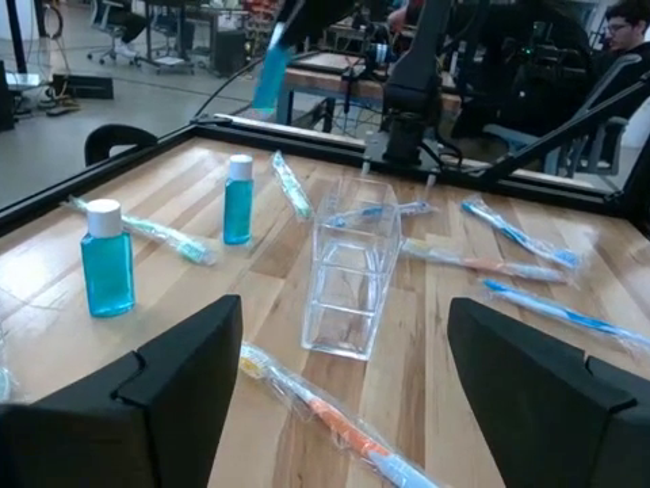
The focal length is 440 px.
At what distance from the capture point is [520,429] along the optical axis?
0.259ft

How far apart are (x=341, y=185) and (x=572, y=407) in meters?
0.596

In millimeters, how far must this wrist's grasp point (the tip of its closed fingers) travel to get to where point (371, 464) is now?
182

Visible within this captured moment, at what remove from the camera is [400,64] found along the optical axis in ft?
2.201

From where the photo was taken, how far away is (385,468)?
25.0 centimetres

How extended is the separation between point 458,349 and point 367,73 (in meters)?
1.769

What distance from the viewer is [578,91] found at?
1.550m

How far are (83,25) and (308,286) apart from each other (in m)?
5.777

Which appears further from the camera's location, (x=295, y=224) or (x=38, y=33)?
(x=38, y=33)

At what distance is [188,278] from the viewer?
0.396 metres

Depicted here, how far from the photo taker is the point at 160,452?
6.1 cm

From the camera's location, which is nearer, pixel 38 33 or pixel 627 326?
pixel 627 326

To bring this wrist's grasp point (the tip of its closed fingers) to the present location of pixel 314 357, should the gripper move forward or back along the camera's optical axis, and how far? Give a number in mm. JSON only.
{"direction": "forward", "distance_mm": 220}

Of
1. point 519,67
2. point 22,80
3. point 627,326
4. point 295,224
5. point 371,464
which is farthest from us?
point 22,80

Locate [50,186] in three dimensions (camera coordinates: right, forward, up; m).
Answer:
(-0.316, 0.490, 0.066)

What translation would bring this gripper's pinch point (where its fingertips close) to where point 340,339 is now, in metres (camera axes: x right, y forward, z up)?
(0.006, 0.242, -0.057)

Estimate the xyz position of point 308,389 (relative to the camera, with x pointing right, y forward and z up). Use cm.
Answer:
(-1.2, 29.1, -9.7)

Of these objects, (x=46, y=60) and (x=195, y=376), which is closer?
(x=195, y=376)

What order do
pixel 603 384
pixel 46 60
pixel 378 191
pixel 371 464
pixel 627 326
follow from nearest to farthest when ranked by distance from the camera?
pixel 603 384 < pixel 371 464 < pixel 627 326 < pixel 378 191 < pixel 46 60

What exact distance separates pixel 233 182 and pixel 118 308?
163mm

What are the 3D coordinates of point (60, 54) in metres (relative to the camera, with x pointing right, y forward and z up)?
(-2.554, 4.106, 1.821)

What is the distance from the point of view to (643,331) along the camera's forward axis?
16.75 inches

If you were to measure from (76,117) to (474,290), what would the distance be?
409.8 centimetres

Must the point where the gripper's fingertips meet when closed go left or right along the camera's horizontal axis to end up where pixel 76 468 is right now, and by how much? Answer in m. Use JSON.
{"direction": "left", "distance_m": 0.030}

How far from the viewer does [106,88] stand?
418.7 centimetres

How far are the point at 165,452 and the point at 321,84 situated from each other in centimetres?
176.6

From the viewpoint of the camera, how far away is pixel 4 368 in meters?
0.274
